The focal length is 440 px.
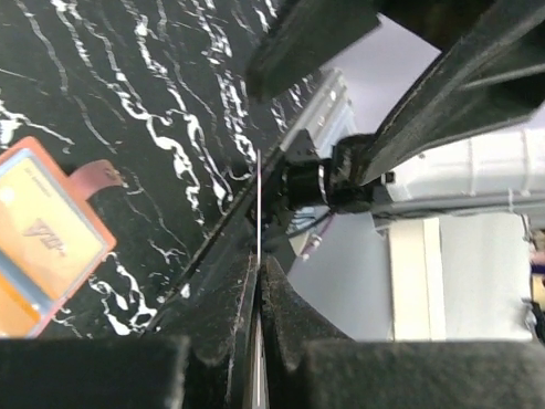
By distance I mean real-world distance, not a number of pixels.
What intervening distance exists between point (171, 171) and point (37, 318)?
178mm

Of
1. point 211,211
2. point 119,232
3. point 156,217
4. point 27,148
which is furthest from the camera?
point 211,211

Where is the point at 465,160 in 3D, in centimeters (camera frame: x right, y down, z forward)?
(19.7, -4.5, 44.4)

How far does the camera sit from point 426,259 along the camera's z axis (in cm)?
89.4

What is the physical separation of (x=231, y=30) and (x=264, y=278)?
45.6cm

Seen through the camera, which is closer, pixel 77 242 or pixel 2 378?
pixel 2 378

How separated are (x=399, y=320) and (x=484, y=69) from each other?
0.86 metres

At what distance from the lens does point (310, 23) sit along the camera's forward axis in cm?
13.7

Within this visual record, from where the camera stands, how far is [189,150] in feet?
1.42

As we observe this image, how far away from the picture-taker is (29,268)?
0.28 metres

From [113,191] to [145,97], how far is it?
94 mm

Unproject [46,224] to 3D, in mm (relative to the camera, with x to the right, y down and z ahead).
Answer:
(-154, 14, 291)

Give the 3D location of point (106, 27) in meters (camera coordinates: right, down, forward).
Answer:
(-0.139, -0.149, 0.358)

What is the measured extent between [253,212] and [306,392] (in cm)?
48.5

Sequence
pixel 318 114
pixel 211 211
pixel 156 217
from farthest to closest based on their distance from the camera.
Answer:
pixel 318 114 > pixel 211 211 > pixel 156 217

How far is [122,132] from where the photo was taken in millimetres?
364

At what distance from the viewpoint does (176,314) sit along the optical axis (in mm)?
400

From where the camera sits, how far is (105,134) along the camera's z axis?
13.74 inches

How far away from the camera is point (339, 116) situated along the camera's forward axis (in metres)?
0.76

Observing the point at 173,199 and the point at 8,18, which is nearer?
the point at 8,18

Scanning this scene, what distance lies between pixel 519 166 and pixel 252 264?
1.270ft

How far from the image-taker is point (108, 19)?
36.1 centimetres

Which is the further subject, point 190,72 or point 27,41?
point 190,72
